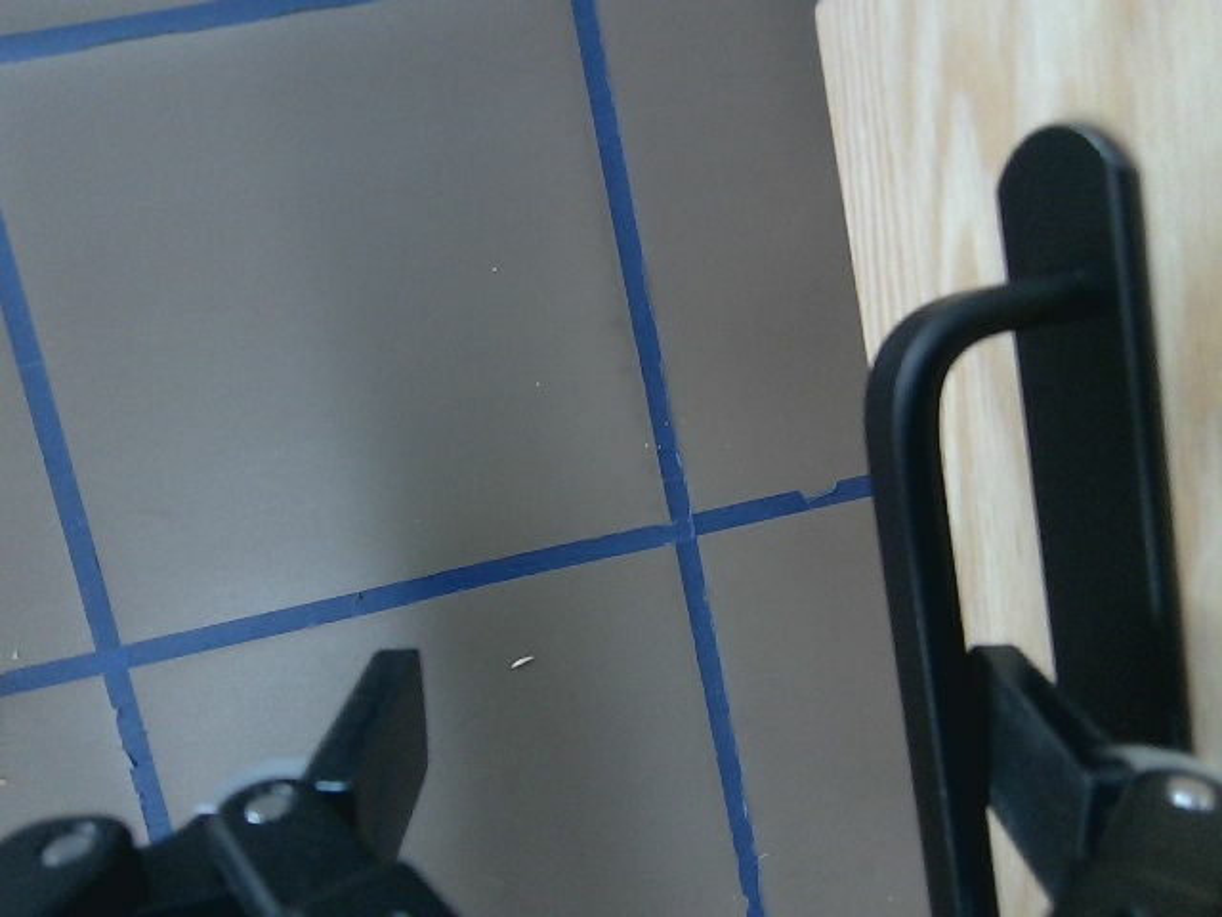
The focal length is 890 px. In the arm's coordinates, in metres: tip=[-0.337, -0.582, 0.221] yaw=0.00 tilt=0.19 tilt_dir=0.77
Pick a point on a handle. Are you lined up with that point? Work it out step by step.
Handle: at (907, 631)
Where the gripper would land: (597, 510)
Gap right in the image ≈ 0.030 m
Gap up in the image ≈ 0.012 m (measured in the arm's xy plane; from this camera angle, the point appears below the landing spot)
Image right, in the arm's axes = (cos(yaw), sin(yaw)) = (cos(0.00), sin(0.00)) = (1.000, 0.000)
Image up, in the arm's axes = (-sin(yaw), cos(yaw)) = (0.000, 1.000)
Move = gap right * image right + gap up * image up = 0.030 * (1.000, 0.000) + 0.012 * (0.000, 1.000) = (0.030, 0.012) m
Target = tip + move = (-0.337, -0.582) + (0.030, 0.012) = (-0.307, -0.570) m
Length of the move = sqrt(0.030^2 + 0.012^2) = 0.032 m
Lined up (within 0.02 m)? 0.032 >= 0.02, so no
